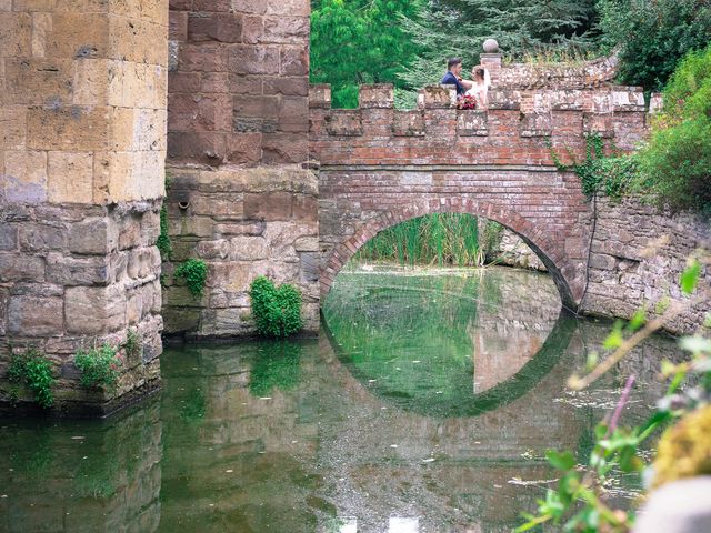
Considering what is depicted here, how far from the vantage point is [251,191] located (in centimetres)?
1252

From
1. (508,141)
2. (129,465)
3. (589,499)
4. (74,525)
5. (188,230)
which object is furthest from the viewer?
(508,141)

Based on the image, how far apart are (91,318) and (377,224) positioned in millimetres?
6594

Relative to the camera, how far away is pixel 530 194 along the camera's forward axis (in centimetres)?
1502

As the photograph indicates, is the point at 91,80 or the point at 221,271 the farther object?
the point at 221,271

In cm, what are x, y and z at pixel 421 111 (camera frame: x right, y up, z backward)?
(80, 188, -1464)

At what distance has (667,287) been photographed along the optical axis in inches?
533

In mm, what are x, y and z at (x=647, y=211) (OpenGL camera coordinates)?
(3405, 642, -14070)

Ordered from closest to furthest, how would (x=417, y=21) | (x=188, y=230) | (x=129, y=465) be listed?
1. (x=129, y=465)
2. (x=188, y=230)
3. (x=417, y=21)

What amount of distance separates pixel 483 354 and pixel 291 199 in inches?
102

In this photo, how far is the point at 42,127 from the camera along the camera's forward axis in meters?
8.56

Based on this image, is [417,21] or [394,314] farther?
[417,21]

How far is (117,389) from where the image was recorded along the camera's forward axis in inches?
351

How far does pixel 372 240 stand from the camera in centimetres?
2048

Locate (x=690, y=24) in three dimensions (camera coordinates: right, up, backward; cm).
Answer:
(490, 353, -1761)

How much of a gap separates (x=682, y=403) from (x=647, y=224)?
11890 millimetres

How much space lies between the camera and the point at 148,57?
30.1 feet

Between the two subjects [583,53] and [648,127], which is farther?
[583,53]

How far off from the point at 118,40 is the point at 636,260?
7.81 meters

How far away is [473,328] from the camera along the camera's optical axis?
1450cm

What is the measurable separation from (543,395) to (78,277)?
13.3ft

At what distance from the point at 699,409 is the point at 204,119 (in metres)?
10.4

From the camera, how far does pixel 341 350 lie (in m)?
12.7
